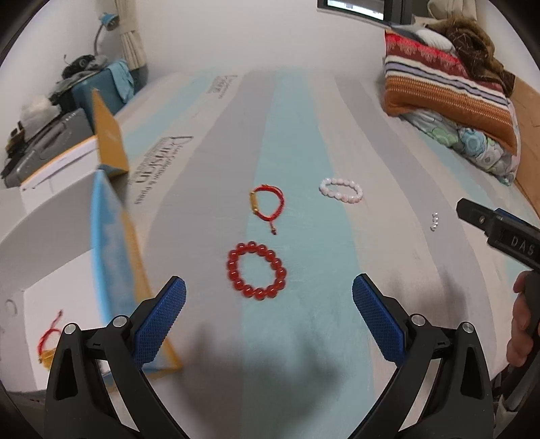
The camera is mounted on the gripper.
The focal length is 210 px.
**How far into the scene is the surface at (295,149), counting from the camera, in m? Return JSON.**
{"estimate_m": 0.438}

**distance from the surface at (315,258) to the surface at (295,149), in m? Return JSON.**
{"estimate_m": 0.272}

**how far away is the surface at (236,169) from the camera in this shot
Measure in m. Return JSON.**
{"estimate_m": 0.384}

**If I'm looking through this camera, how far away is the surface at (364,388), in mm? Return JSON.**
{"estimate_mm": 157}

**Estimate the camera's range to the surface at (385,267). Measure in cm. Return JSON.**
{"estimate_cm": 25.2}

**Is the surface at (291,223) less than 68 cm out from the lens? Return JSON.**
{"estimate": true}

